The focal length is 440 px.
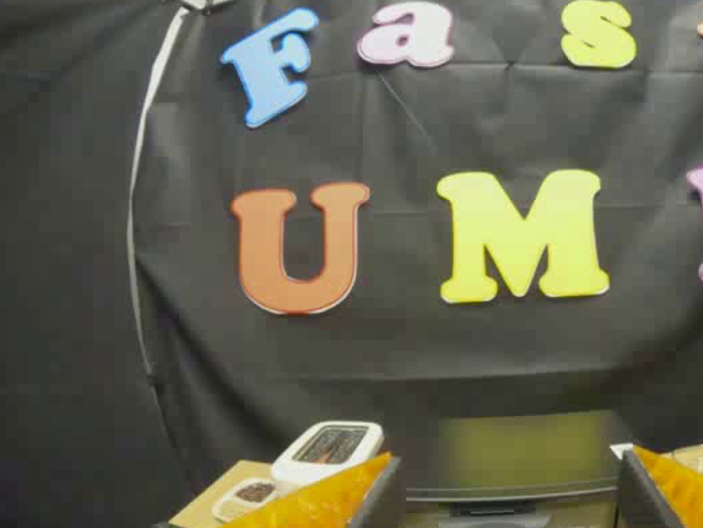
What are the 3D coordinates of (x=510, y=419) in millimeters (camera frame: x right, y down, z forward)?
(200, 238, 524)

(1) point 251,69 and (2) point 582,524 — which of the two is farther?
(1) point 251,69

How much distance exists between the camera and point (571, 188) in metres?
0.801

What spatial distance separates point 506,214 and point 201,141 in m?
0.760

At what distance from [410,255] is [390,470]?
0.736 metres

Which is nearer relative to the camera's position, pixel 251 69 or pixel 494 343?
pixel 494 343

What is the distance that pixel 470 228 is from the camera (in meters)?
0.837

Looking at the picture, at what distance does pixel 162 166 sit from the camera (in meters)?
1.014

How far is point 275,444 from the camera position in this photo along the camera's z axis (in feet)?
2.851

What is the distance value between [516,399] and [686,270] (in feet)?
1.509

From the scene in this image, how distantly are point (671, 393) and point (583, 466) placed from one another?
1.690ft

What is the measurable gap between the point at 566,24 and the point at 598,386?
0.984m

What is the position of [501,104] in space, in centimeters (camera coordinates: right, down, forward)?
(29.6, -40.3, 86.4)

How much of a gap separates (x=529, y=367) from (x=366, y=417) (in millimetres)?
338

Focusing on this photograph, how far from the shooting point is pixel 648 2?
81.2cm

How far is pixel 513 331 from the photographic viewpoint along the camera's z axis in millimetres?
776

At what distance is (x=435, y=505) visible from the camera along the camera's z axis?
339mm

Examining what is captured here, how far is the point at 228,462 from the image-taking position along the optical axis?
88.2 centimetres

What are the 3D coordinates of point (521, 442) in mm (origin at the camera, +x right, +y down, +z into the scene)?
(182, 237, 441)

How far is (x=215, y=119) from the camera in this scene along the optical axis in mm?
1038

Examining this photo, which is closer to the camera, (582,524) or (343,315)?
(582,524)
